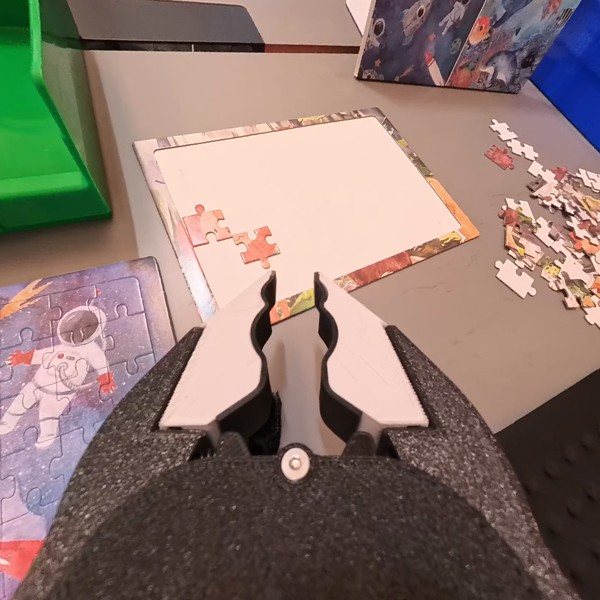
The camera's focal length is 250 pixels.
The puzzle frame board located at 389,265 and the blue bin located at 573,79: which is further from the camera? The blue bin
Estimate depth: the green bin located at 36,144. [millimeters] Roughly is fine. About 219 millimetres
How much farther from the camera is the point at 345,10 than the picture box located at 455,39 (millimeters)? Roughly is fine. About 84 millimetres
